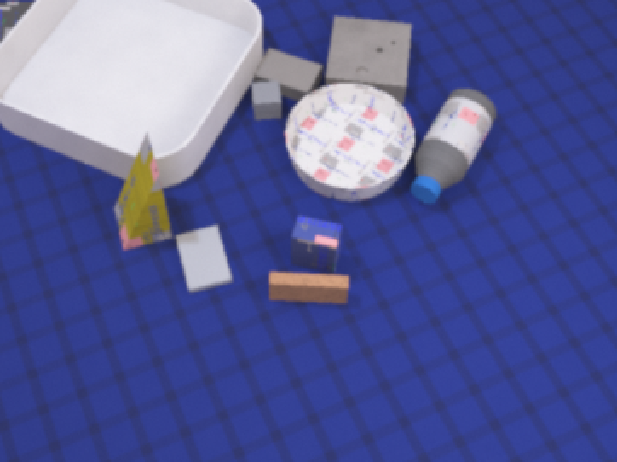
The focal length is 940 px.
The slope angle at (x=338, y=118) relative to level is 0°.
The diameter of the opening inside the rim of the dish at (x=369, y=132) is 138 millimeters.
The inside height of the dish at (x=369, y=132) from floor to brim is 30 millimeters.
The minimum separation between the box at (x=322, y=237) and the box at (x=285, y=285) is 19 millimeters.
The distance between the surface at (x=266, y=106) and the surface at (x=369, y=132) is 120 millimeters.
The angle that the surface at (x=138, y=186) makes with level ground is 67°.
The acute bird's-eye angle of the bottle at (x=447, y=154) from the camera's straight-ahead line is 27°.
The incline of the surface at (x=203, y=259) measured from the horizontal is 0°.
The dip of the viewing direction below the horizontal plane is 61°.
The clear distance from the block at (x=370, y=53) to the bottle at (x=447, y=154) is 48 millimeters.
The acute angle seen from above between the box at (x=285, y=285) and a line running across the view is 3°.
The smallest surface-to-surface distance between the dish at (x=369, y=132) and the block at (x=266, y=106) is 20 millimeters.
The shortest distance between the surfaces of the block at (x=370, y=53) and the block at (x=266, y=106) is 54 millimeters.
